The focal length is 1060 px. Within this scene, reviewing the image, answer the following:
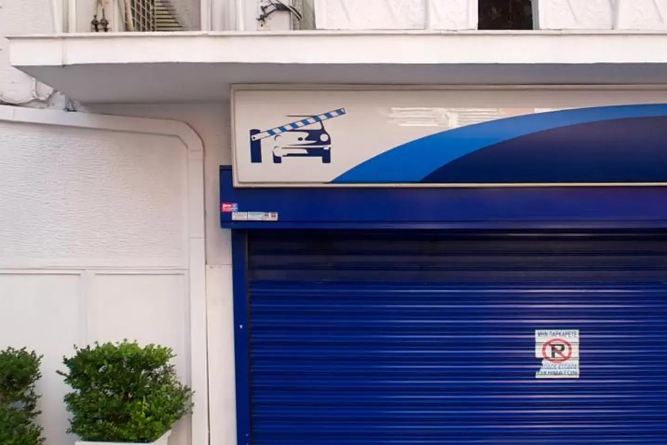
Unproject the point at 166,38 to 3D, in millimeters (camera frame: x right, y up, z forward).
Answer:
(-1150, 1266, 7147)

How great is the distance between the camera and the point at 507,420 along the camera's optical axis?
28.3 feet

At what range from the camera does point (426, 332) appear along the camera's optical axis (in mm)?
8563

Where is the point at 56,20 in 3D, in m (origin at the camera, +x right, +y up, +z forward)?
(-2.08, 1.51, 7.72)

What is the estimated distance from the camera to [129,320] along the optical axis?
869cm

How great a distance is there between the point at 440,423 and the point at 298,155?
95.2 inches

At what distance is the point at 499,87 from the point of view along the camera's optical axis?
8.01 metres

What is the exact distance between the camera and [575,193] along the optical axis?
27.0 feet

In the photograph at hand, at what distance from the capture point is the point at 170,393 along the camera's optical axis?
812 cm

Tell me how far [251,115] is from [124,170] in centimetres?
138

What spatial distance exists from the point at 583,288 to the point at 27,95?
15.7ft

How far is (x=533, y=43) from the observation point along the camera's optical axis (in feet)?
24.2

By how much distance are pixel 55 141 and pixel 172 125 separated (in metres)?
1.00

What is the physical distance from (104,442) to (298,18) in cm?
365

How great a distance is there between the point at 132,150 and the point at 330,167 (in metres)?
1.77

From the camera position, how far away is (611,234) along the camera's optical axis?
28.3 ft

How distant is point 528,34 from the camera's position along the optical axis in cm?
738

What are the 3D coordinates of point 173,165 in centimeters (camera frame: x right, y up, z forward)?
(-132, 46, 864)
